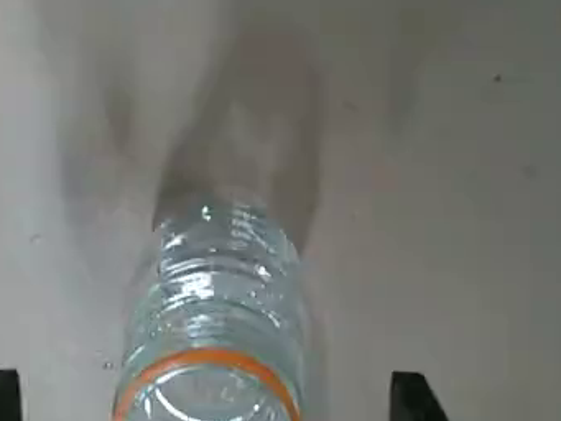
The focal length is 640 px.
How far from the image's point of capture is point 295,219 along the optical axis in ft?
0.754

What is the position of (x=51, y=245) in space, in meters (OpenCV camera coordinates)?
(-0.083, 0.013, 0.228)

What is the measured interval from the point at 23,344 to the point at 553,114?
0.210 meters

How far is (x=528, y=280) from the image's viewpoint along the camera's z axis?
24.2 centimetres

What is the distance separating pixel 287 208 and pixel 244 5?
0.234 ft

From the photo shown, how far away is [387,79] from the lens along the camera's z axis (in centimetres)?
21.6

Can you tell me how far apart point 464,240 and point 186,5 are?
128 millimetres

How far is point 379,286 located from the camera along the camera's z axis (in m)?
0.239

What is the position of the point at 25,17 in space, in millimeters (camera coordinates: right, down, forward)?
(-84, -64, 203)

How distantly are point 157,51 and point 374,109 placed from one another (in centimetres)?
7.6

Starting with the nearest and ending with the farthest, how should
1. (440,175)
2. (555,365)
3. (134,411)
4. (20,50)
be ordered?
1. (134,411)
2. (20,50)
3. (440,175)
4. (555,365)

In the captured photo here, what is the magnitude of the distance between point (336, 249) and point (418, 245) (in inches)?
1.17

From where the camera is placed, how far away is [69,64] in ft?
0.685

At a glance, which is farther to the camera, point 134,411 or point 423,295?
point 423,295

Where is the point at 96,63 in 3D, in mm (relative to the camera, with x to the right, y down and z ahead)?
(-62, -50, 209)

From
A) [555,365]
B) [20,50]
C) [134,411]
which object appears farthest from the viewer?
[555,365]

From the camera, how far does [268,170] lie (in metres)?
0.224

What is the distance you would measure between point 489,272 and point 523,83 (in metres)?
0.069

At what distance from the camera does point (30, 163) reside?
0.716ft

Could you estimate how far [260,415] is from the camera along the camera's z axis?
157 mm

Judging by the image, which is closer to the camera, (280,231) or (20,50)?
(20,50)

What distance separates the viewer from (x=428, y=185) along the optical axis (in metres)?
0.229

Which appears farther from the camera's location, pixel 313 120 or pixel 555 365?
pixel 555 365
